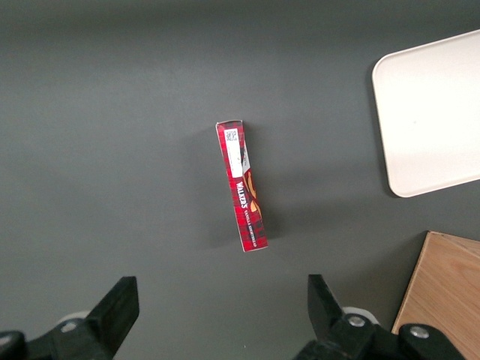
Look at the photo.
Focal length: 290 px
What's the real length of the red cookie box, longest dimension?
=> About 21.2 centimeters
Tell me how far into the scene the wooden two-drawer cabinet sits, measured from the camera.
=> About 51.3 centimeters
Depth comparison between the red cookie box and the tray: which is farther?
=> The tray
